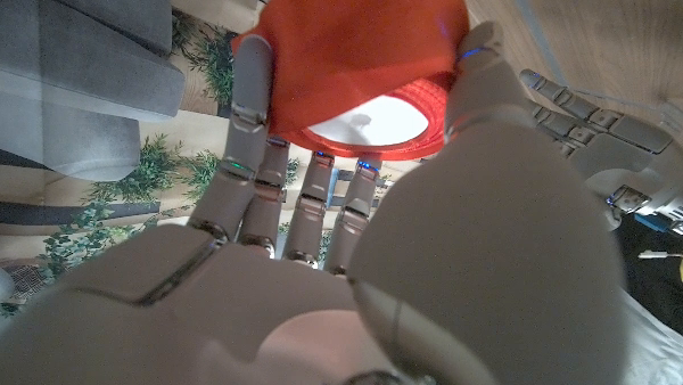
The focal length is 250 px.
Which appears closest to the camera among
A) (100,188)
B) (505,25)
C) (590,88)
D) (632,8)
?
(632,8)

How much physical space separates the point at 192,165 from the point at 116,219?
0.142m

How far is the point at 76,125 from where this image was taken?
336mm

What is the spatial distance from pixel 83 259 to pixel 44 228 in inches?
2.93

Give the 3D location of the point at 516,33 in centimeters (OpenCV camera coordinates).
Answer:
(28.6, -24.0, 42.7)

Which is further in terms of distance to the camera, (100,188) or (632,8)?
(100,188)

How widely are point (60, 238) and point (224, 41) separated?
1.218 ft

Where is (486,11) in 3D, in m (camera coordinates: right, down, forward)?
(0.228, -0.262, 0.410)

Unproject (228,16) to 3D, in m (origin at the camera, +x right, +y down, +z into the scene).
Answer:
(-0.169, -0.242, 0.380)

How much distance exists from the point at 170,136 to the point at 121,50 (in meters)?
0.115

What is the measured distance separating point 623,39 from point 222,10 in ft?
1.712

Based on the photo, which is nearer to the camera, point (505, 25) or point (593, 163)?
point (593, 163)

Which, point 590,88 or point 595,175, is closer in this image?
point 595,175

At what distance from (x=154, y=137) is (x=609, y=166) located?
60.4 cm

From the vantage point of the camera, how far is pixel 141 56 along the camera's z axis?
1.128 ft

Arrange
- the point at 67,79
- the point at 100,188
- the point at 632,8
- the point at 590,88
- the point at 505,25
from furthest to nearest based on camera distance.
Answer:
the point at 590,88 > the point at 505,25 > the point at 100,188 > the point at 67,79 > the point at 632,8

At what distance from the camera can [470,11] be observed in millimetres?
432

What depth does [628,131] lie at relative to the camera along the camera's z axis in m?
0.282

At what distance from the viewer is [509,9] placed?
37.5 cm

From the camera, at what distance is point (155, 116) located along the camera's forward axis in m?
0.377

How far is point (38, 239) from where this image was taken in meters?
0.358

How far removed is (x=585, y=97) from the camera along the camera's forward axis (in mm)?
516

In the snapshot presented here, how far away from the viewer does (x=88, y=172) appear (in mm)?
357
